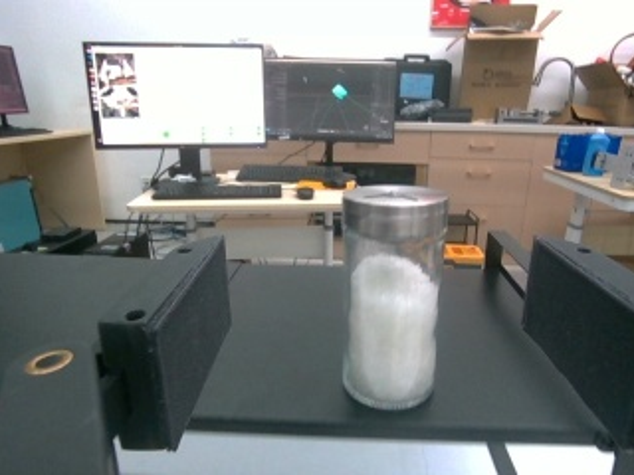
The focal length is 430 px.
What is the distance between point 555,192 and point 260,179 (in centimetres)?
172.0

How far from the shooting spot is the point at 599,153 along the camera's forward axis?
1632mm

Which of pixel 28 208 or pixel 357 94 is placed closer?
pixel 357 94

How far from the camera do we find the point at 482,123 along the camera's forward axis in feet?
7.855

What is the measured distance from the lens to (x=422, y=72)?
267.7 cm

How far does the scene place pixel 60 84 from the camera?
10.676ft

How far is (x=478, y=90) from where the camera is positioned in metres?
2.554

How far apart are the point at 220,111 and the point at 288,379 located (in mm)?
1534

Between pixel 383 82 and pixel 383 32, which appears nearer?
pixel 383 82

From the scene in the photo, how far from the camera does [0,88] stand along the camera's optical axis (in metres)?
2.968

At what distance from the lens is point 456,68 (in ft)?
9.059

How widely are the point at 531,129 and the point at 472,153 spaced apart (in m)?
0.336

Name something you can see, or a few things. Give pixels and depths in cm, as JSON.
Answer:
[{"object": "jar", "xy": [393, 297], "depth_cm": 20.0}]

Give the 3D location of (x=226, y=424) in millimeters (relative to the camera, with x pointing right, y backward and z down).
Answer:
(-43, -208, 90)

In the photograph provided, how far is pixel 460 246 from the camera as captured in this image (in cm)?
231.0

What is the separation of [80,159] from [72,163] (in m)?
0.071

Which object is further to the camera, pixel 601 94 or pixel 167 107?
pixel 601 94

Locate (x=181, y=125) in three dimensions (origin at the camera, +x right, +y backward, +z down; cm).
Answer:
(-50.5, -163.1, -41.9)
